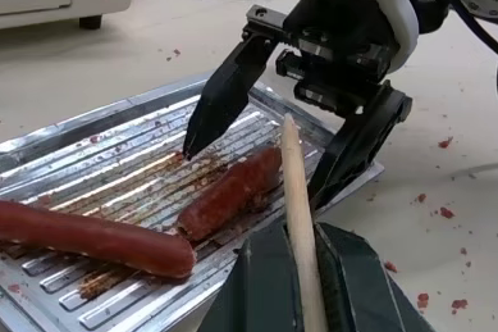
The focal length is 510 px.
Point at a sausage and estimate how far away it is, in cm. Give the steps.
Position in the image: (156, 253)
Opposite edges: (79, 253), (87, 217)
Size in pixels = √((87 - 79)² + (253 - 217)²) = 37 px
Real size ≈ 1.5 cm
Depth = focal length · real size / size in pixels = 510 · 1.5 / 37 = 20.7 cm
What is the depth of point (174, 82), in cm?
34.1
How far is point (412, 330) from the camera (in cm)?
6.8
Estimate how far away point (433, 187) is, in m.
0.310
